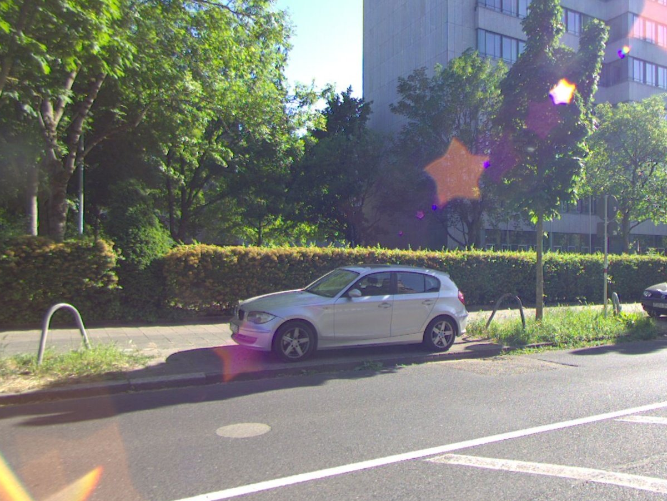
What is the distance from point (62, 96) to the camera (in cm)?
815

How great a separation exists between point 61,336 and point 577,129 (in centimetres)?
1075

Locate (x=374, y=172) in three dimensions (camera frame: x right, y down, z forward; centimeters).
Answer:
(320, -574, 4195)

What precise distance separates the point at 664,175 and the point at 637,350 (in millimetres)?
27093

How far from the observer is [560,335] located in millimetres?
10627

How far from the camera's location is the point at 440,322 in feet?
30.8

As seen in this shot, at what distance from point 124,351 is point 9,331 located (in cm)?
341

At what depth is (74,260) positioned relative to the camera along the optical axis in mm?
11402

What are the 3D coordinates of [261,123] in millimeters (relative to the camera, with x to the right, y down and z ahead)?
(-1830, -3116, 14199)

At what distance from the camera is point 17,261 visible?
1101 centimetres

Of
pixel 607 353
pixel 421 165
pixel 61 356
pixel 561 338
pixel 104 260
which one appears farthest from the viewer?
pixel 421 165

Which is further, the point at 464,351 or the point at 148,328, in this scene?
the point at 148,328

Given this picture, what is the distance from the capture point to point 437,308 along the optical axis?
9252mm

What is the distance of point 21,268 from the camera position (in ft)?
36.1

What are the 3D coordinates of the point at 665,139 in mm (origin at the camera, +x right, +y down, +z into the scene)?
(17574, -5671, 27639)

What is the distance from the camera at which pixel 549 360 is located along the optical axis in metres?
8.83

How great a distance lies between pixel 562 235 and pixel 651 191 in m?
16.1

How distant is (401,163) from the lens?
30.8 meters

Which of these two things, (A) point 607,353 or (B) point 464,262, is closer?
(A) point 607,353

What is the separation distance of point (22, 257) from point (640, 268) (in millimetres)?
19315

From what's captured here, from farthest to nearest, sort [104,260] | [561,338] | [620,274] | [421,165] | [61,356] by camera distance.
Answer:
[421,165], [620,274], [104,260], [561,338], [61,356]

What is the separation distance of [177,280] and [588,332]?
348 inches

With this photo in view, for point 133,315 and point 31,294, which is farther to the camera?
point 133,315
